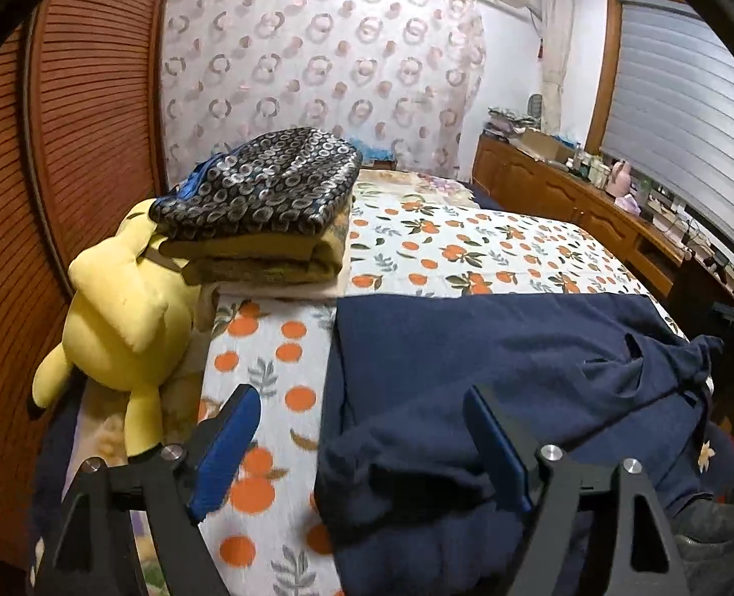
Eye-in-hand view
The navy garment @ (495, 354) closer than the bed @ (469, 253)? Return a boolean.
True
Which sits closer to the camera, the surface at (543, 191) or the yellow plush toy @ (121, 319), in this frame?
The nearer one is the yellow plush toy @ (121, 319).
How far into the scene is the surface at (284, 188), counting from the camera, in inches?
Roughly 12.0 in from the viewpoint.
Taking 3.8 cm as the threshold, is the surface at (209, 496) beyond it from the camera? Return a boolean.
True
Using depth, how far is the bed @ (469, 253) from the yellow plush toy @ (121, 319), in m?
I get 0.462 m.
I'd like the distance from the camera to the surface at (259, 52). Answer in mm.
About 1397 mm from the camera.
